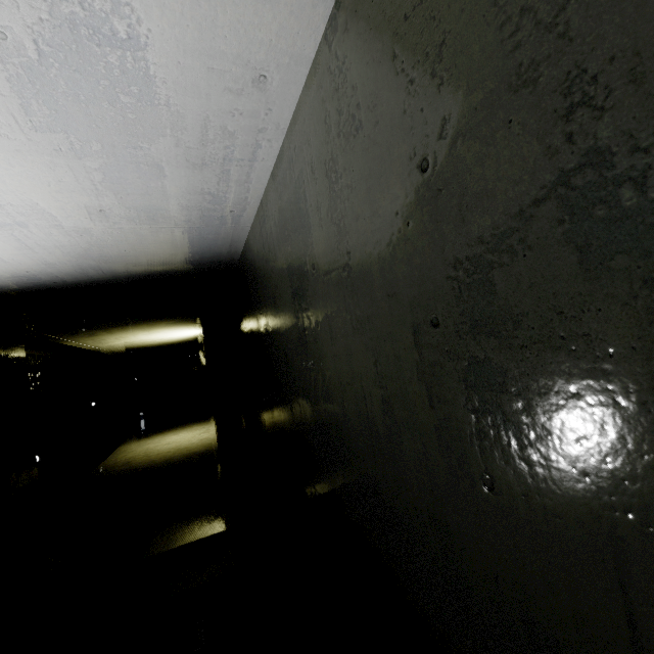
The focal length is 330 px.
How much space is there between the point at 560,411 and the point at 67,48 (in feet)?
7.30

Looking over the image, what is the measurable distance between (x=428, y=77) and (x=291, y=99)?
3.93 feet

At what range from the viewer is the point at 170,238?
11.4 ft

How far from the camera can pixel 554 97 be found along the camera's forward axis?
66 centimetres

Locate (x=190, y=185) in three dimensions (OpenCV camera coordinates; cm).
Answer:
(-106, -110, 255)

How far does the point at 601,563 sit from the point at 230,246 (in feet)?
13.2

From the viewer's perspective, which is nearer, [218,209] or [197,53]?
[197,53]

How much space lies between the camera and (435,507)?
119 cm

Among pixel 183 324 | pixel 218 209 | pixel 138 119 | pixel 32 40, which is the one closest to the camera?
pixel 32 40

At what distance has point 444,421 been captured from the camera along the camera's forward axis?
1085 millimetres

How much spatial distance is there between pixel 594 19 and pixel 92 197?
2.99 meters

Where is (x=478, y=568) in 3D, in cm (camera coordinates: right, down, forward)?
(48, 76, 103)

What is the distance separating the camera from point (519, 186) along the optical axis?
0.75 metres

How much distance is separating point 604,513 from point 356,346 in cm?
106

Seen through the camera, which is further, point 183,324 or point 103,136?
point 183,324

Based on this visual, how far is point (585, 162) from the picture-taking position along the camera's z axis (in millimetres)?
625

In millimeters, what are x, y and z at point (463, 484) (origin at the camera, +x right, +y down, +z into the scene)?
(434, 502, 1040)

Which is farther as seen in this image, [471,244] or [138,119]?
[138,119]

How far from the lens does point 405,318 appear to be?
3.96 feet

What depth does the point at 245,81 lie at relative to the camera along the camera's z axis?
1702 millimetres

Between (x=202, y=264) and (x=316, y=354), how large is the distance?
302 centimetres

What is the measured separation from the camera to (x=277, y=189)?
2434 millimetres

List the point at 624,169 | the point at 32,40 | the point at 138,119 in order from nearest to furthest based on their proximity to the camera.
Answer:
the point at 624,169, the point at 32,40, the point at 138,119
